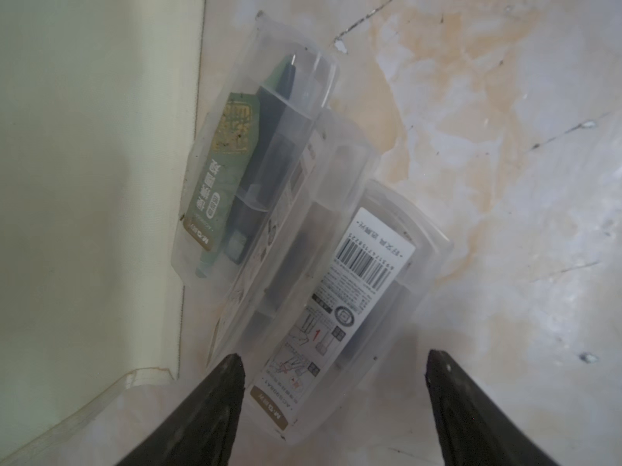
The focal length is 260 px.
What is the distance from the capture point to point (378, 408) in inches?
5.04

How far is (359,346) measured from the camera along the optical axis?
0.11m

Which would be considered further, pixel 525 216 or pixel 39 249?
pixel 39 249

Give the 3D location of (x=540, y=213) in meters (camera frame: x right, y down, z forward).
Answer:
(0.081, -0.006, 0.086)

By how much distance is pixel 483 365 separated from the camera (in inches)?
4.06

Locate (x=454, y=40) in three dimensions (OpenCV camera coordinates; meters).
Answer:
(0.052, -0.066, 0.088)

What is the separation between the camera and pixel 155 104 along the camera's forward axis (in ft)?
0.47

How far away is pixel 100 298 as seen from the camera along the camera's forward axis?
0.15 metres

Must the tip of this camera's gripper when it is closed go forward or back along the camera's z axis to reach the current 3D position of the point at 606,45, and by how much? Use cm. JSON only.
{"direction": "back", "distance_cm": 2.6}

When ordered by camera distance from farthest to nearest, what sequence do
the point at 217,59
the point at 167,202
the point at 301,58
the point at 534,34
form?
1. the point at 167,202
2. the point at 217,59
3. the point at 301,58
4. the point at 534,34

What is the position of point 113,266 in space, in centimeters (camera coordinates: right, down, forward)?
(-10.9, 1.7, 15.5)

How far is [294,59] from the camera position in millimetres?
116

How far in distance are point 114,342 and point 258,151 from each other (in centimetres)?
14.8

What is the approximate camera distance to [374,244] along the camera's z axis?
95 millimetres

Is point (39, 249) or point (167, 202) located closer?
point (39, 249)

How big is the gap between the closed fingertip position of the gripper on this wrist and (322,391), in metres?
0.03

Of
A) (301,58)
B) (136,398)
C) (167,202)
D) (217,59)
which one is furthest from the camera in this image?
(136,398)

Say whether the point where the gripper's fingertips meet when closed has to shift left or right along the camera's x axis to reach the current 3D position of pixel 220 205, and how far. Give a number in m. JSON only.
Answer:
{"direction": "left", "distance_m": 0.050}

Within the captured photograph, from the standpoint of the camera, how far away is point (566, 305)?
0.285 feet

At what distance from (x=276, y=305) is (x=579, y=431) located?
0.399ft

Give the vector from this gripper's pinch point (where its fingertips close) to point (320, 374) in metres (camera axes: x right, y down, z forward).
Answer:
(-0.003, 0.011, 0.019)

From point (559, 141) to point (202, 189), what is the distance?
0.14 metres

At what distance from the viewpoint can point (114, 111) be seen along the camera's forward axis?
13.1 centimetres

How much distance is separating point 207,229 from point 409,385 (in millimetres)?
118

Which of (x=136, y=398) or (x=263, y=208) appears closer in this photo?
(x=263, y=208)

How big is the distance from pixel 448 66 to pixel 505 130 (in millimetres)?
30

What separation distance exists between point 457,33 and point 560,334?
109mm
